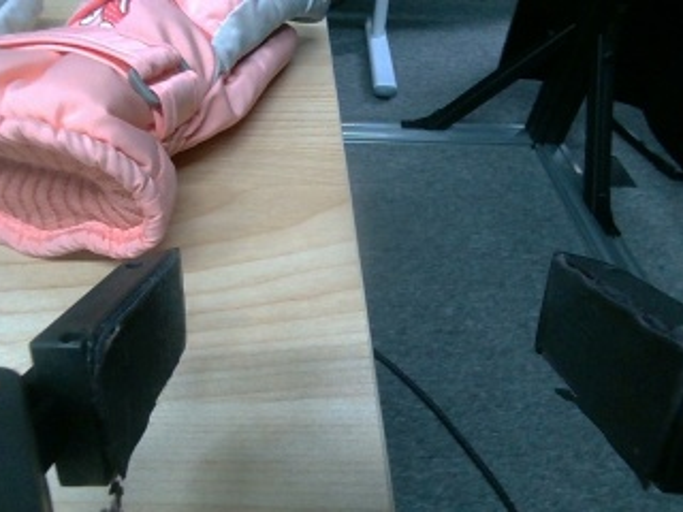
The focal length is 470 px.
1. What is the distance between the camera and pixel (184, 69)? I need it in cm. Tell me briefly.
From the lens, pixel (184, 69) is about 15.2 cm away.
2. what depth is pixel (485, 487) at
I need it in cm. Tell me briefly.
Measured from the camera, pixel (485, 487) is 70.6 cm away.
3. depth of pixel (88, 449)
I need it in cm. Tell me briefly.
From where the picture was taken, pixel (88, 449) is about 6.2 cm away.
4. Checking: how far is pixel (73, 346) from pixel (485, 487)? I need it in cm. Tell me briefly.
The actual distance between pixel (73, 346) and pixel (485, 487) is close to 77.0 cm.
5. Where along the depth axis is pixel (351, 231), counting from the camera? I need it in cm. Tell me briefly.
Pixel (351, 231) appears at a camera distance of 16.5 cm.
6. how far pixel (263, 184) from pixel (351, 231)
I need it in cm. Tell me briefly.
Straight-line distance, pixel (263, 184) to pixel (351, 231): 4.1 cm.
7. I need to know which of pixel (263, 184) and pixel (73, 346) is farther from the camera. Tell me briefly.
Of the two, pixel (263, 184) and pixel (73, 346), the farther is pixel (263, 184).
